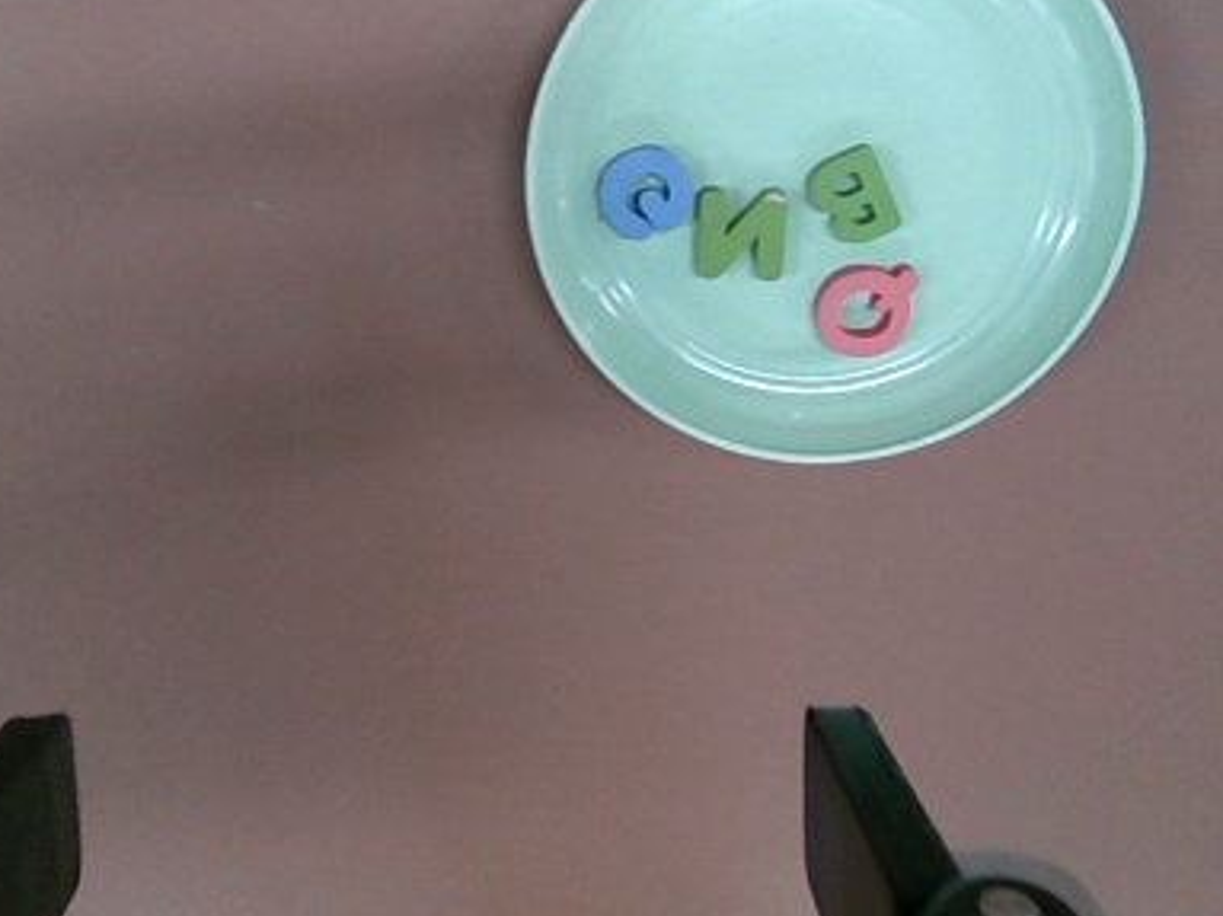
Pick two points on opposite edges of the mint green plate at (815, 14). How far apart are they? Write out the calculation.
Actual size ≈ 19.7 cm
Edge pixels: (528, 164), (1141, 164)
Size in the image = 1141 - 528 = 613 px
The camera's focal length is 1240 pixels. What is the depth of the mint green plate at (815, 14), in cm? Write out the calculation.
Depth = focal length × actual size / size in the image = 1240 × 19.7 / 613 = 39.8 cm
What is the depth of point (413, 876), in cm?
52.4
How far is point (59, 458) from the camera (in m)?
0.48
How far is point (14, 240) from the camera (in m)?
0.46
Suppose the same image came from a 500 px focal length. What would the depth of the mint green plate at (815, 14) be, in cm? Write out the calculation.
Depth = focal length × actual size / size in the image = 500 × 19.7 / 613 = 16.1 cm
